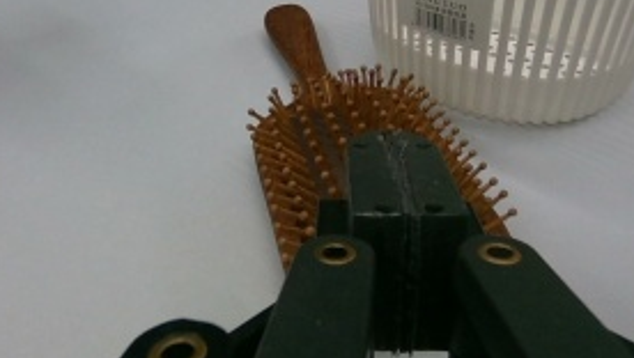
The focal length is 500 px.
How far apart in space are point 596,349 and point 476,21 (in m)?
0.18

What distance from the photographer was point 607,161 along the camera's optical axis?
0.22 metres

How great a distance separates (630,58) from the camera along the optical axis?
0.22 meters

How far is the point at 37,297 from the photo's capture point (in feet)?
0.66

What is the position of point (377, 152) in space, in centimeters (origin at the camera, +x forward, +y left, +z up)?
(10.0, -1.2, 0.5)

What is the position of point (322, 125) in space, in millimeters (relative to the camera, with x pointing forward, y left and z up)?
(213, -3, 23)

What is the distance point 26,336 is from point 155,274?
0.05m

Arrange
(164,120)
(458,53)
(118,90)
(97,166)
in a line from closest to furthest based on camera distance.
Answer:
(458,53) < (97,166) < (164,120) < (118,90)

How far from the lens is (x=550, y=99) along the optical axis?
0.741 feet

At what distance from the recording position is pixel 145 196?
0.23m

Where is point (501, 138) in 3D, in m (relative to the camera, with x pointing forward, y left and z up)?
(0.238, -0.091, 0.020)

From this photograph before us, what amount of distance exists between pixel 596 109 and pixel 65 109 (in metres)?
0.29

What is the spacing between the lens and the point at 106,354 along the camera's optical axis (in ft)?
0.60

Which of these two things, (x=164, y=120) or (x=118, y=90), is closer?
(x=164, y=120)

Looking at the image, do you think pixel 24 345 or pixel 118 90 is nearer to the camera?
pixel 24 345

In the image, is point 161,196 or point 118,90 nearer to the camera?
point 161,196

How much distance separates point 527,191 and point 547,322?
0.17 metres

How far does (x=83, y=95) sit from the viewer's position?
30.1cm

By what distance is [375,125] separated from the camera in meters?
0.21

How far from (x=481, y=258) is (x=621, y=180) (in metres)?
0.18

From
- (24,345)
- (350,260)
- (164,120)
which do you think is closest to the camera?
(350,260)

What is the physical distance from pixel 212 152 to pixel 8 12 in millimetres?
267

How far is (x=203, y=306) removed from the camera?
19.1 cm
